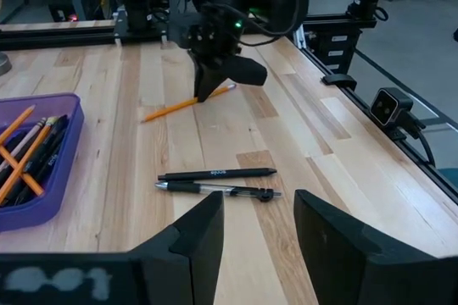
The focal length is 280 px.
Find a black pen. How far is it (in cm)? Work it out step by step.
Location: (264, 194)
Opposite edges: (155, 185), (279, 196)
Apparent size = √((279 − 155)² + (196 − 185)²) = 124 px
Physical size ≈ 14.6 cm
Distance = focal length × physical size ÷ apparent size = 280 × 14.6 ÷ 124 = 33.0 cm
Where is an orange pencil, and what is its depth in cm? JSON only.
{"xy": [153, 115], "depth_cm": 43.0}
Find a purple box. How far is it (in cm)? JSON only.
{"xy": [30, 214], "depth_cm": 26.7}
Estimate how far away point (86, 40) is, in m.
0.632
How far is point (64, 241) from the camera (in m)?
0.273
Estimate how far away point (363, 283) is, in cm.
6.1
